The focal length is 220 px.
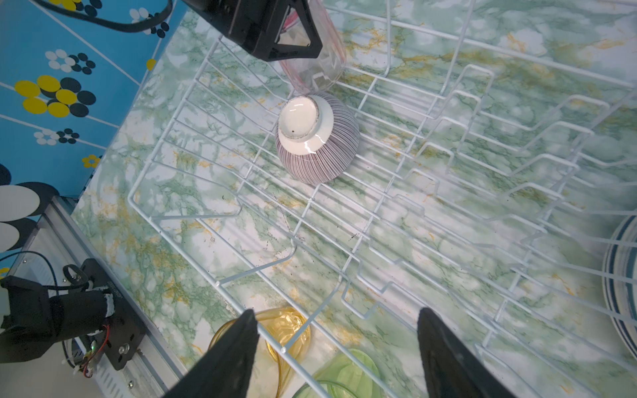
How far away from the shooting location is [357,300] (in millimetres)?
271

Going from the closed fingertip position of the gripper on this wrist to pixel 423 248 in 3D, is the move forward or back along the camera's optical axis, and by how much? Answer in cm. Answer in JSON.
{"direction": "forward", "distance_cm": 16.6}

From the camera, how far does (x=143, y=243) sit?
1.290ft

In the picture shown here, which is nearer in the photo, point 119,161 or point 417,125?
point 417,125

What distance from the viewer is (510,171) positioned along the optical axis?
249 millimetres

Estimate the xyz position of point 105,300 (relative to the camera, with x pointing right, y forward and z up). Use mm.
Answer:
(-380, 364, -165)

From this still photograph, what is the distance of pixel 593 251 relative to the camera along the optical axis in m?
0.215

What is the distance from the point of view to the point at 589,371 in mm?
201

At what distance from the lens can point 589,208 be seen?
0.222 metres

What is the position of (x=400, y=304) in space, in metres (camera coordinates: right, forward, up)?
(0.073, 0.256, -0.120)

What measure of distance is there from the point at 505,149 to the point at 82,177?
84.0 cm

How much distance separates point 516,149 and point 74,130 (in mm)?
808

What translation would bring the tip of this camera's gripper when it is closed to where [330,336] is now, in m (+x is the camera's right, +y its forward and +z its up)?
(-0.005, 0.119, -0.079)

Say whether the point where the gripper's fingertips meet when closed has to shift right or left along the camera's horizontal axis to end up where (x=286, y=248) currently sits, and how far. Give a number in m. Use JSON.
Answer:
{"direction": "left", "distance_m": 0.069}

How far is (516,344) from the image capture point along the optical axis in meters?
0.219

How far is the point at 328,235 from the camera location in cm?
29.6

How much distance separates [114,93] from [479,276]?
772 millimetres

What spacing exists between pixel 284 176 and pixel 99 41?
0.504 m

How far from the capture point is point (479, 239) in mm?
246

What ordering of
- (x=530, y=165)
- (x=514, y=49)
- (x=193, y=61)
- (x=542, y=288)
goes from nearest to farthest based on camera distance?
(x=542, y=288), (x=530, y=165), (x=514, y=49), (x=193, y=61)

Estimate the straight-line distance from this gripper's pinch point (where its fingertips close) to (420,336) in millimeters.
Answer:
35

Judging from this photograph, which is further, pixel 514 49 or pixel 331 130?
pixel 514 49

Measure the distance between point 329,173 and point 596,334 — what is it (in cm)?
29.1

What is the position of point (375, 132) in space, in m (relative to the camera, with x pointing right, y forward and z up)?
(0.052, 0.305, 0.078)

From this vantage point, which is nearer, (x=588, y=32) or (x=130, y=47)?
(x=588, y=32)

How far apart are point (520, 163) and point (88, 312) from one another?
626 mm

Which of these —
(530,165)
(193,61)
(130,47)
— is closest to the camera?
(530,165)
